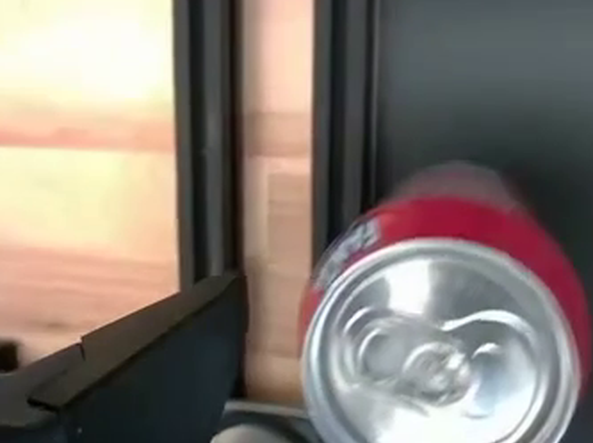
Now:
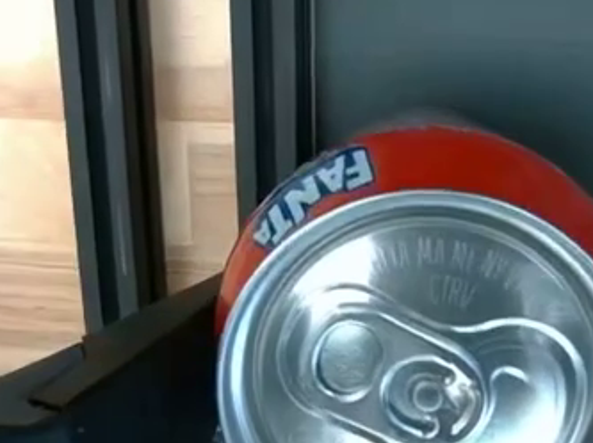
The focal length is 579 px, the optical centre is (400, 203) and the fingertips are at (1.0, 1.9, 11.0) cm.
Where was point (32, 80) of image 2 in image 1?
[148, 119]
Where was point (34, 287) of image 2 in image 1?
[135, 289]
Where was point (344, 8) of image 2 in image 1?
[402, 64]
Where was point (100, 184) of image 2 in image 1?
[200, 208]
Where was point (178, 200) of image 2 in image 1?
[259, 220]
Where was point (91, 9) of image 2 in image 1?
[201, 65]
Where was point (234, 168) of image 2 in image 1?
[309, 196]
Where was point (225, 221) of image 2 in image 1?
[298, 238]
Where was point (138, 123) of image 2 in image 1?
[231, 158]
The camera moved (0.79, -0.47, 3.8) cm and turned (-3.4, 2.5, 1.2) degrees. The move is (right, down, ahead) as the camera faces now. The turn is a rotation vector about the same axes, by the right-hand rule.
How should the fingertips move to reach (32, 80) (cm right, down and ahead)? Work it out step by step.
In image 1: (148, 119)
Lens distortion: small
With the camera's turn undone = (148, 119) rotated by (3.4, -2.5, -1.2) degrees = (112, 87)
Parallax in x = 112 - 32 = 80 px
Pixels from centre = 112 - 400 = -288 px
Depth = (focal length · move right - pixels from centre · move ahead) / parallax = (579 · 0.79 - (-288) · 3.8) / 80 = (457.41 - (-1094.4)) / 80 = 1551.81 / 80 = 19.4 cm
Right of the camera ≈ -12.5 cm
Down from the camera ≈ -4.2 cm
Offset = (right, down, depth) - fingertips = (-12.5, -4.2, 19.4) - (1.0, 1.9, 11.0) = (-13.5, -6.1, 8.4) cm
If I closed now, would that point be between the fingertips? no
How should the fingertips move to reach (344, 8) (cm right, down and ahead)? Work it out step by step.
In image 1: (402, 64)
Lens distortion: small
With the camera's turn undone = (402, 64) rotated by (3.4, -2.5, -1.2) degrees = (373, 27)
Parallax in x = 373 - 344 = 29 px
Pixels from centre = 373 - 400 = -27 px
Depth = (focal length · move right - pixels from centre · move ahead) / parallax = (579 · 0.79 - (-27) · 3.8) / 29 = (457.41 - (-102.6)) / 29 = 560.01 / 29 = 19.3 cm
Right of the camera = (x - centre x) · depth / focal length = (344 - 400) · 19.3 / 579 = -1.9 cm
Down from the camera = (y - centre y) · depth / focal length = (8 - 203) · 19.3 / 579 = -6.5 cm
Offset = (right, down, depth) - fingertips = (-1.9, -6.5, 19.3) - (1.0, 1.9, 11.0) = (-2.9, -8.4, 8.3) cm
If I closed now, would that point be between the fingertips? no
